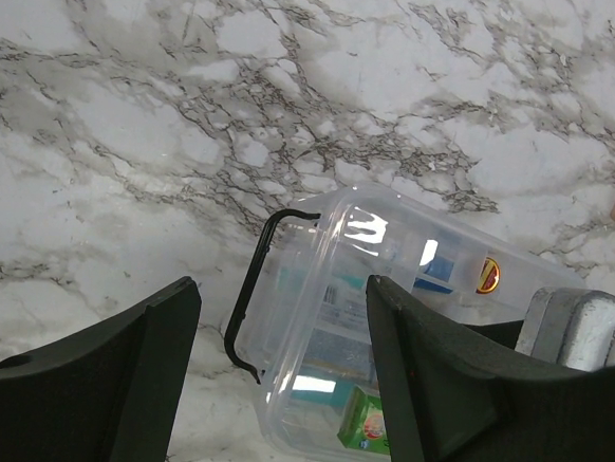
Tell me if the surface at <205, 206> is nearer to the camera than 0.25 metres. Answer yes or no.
no
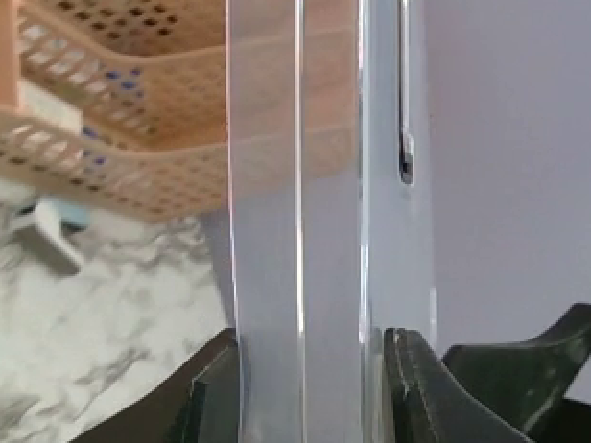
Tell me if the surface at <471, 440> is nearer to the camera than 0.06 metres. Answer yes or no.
no
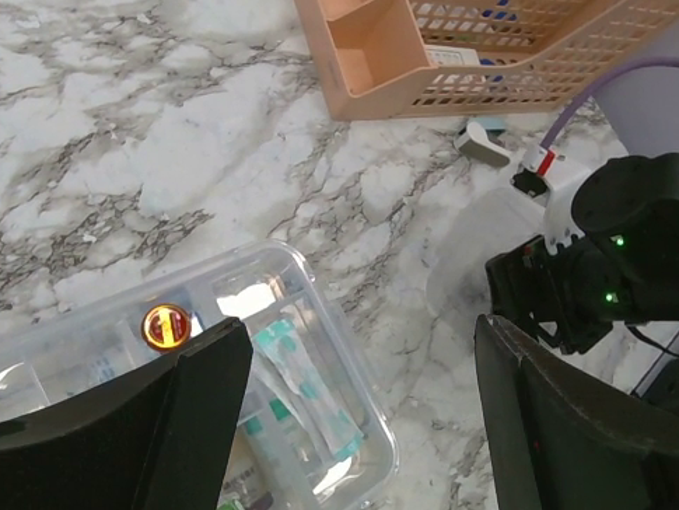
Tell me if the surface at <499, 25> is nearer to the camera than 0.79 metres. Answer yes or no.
yes
